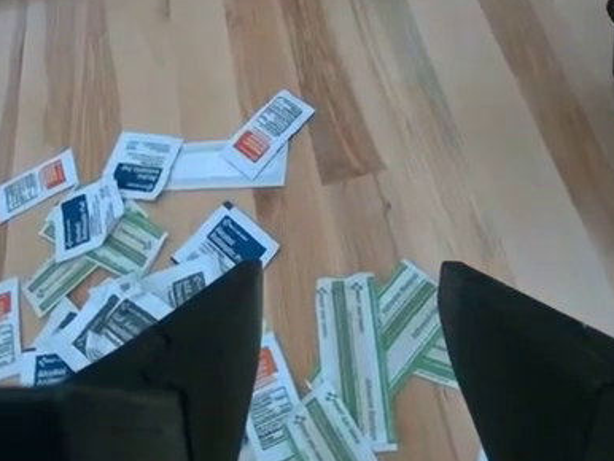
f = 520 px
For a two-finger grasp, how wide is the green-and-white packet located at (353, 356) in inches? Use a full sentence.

The width of the green-and-white packet located at (353, 356) is 1.3 inches.

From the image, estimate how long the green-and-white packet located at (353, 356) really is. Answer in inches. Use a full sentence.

At full length, the green-and-white packet located at (353, 356) measures close to 3.0 inches.

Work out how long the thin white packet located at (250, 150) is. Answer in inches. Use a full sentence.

The span of the thin white packet located at (250, 150) along its longest direction is 2.4 inches.

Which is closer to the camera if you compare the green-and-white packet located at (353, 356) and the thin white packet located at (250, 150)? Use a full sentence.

Looking at the green-and-white packet located at (353, 356) and the thin white packet located at (250, 150), the camera sits closer to the green-and-white packet.

